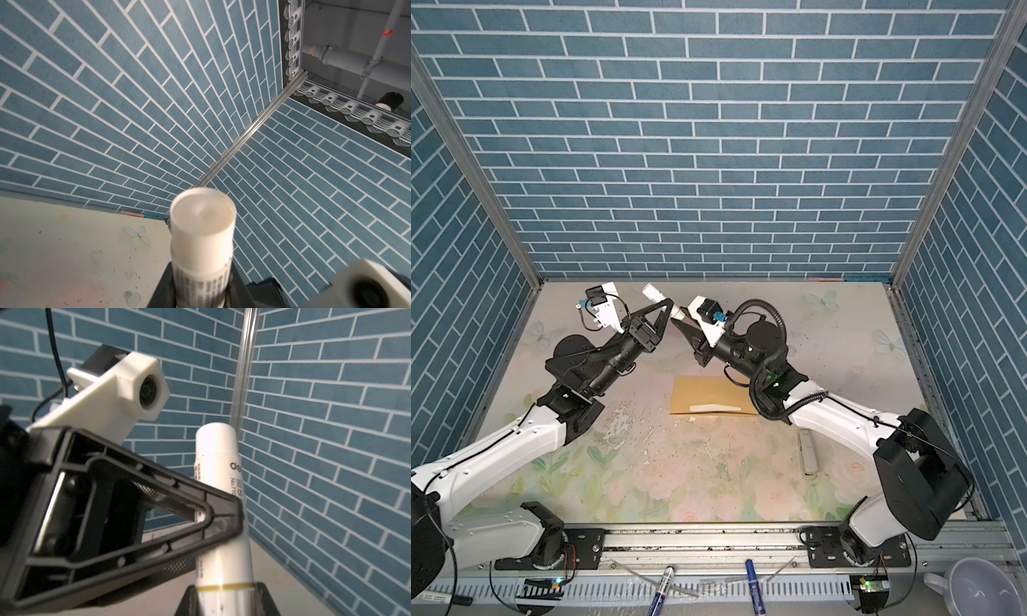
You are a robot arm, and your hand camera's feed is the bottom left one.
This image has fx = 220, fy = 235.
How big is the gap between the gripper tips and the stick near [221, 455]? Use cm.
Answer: The gap from the gripper tips to the stick near [221, 455] is around 5.9 cm.
